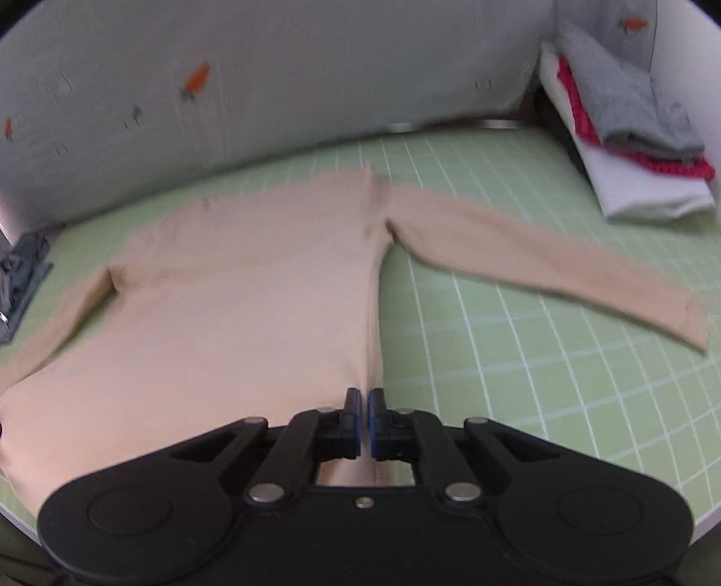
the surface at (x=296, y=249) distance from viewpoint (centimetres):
31.4
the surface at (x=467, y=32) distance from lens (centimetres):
37.1
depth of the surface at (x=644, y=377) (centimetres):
21.9
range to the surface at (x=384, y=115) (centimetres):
49.6
